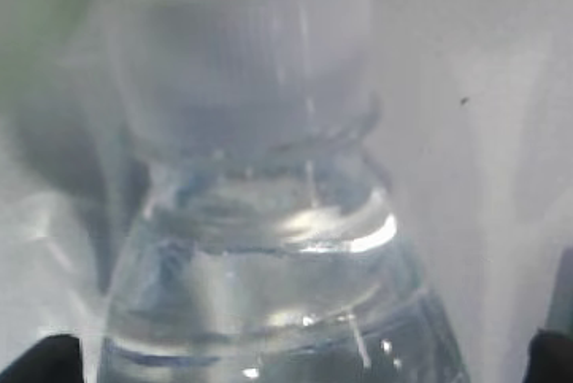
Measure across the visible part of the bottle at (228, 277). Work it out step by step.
Actual span ~ 5.7 cm
Endpoints: (114, 280), (422, 272)
Apparent span = sqrt((422 - 114)**2 + (280 - 272)**2) = 308 px
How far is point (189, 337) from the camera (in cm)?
12.1
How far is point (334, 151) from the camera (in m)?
0.131
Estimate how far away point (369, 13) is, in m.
0.126
